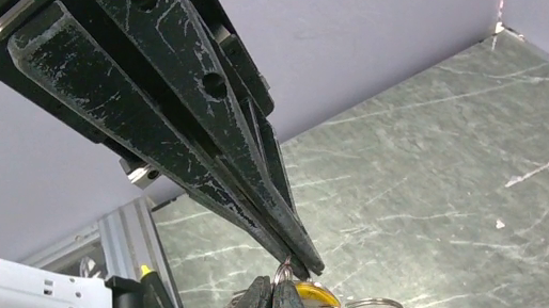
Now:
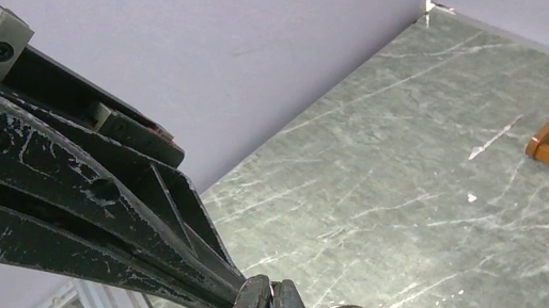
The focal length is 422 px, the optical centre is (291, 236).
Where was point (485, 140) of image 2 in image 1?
[526, 171]
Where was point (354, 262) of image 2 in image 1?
[370, 262]
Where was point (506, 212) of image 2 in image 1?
[531, 245]
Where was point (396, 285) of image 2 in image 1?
[407, 292]
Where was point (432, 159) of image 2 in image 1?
[468, 179]
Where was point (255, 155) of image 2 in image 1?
[296, 139]
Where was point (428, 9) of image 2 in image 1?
[498, 31]
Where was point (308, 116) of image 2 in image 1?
[355, 113]
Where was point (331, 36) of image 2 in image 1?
[395, 39]
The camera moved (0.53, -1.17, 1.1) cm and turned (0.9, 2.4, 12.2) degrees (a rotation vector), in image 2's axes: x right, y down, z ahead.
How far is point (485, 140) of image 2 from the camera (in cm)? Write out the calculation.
Same point in image 1: (526, 171)
Lens distortion: small
With the camera's turn undone = (526, 171) rotated by (-0.9, -2.4, -12.2) degrees = (485, 134)
Shift in y = 134 − 140 = -6 px, too small to triangulate
Depth by eye ≈ 59.6 cm
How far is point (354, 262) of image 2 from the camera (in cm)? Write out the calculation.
Same point in image 1: (370, 262)
Lens distortion: small
With the camera's turn undone = (370, 262) rotated by (-0.9, -2.4, -12.2) degrees = (356, 253)
Shift in y = 253 − 262 = -9 px, too small to triangulate
Depth by eye ≈ 56.4 cm
